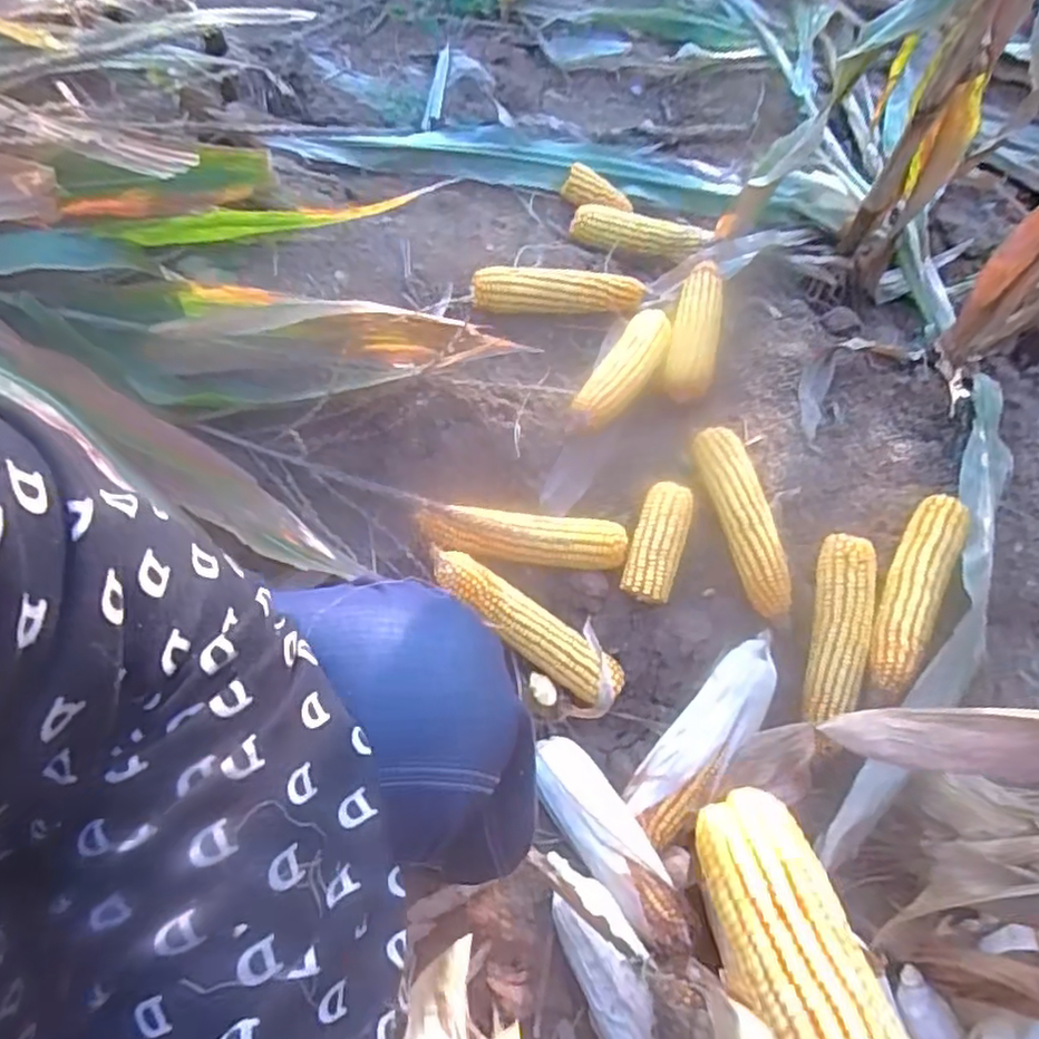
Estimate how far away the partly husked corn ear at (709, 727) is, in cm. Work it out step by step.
Endpoints: (772, 652), (642, 826)
Physical size ≈ 21.8 cm
Apparent size = √((772 - 642)² + (826 - 652)²) = 217 px
Focal length ≈ 740 px
Distance = focal length · physical size / apparent size = 740 · 21.8 / 217 = 74.3 cm
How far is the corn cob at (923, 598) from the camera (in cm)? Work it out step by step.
Endpoints: (947, 495), (877, 698)
Physical size ≈ 22.2 cm
Apparent size = √((947 - 877)² + (698 - 495)²) = 215 px
Distance = focal length · physical size / apparent size = 740 · 22.2 / 215 = 76.4 cm
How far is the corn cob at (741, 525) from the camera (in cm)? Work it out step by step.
Endpoints: (705, 428), (784, 621)
Physical size ≈ 22.6 cm
Apparent size = √((784 - 705)² + (621 - 428)²) = 209 px
Distance = focal length · physical size / apparent size = 740 · 22.6 / 209 = 80.0 cm
